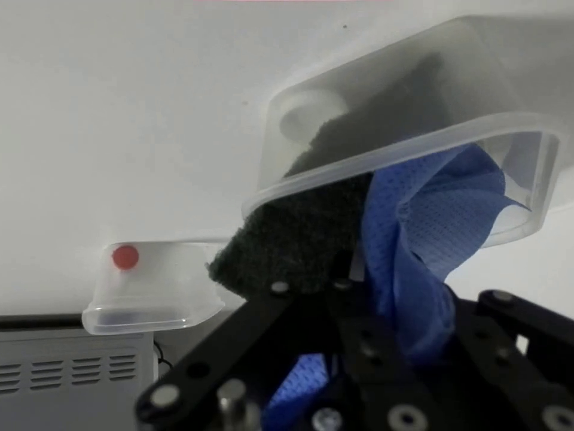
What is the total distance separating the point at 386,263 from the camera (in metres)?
0.134

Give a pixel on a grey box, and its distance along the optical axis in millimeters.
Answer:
[66, 372], 660 millimeters

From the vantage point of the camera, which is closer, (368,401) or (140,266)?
(368,401)

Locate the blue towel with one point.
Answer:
(442, 221)

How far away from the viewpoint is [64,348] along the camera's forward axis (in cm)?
66.8

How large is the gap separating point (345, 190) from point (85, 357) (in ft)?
2.132

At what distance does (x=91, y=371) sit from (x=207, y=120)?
23.92 inches

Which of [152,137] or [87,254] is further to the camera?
[87,254]

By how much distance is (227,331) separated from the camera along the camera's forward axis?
108 mm

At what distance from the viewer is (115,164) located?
242mm

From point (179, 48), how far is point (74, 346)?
2.103 ft

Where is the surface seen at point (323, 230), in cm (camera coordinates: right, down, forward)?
(1.5, 0.6, 17.4)

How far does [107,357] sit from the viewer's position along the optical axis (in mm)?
704

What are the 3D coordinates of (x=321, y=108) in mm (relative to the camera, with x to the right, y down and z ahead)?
(15, -48, 196)

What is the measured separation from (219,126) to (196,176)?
0.184 feet

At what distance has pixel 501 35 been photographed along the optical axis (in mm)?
184

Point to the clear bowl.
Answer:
(489, 126)

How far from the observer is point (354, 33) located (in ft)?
0.562

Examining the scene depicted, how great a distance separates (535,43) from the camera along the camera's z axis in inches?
7.52

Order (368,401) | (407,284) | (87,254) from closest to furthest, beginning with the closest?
(368,401)
(407,284)
(87,254)
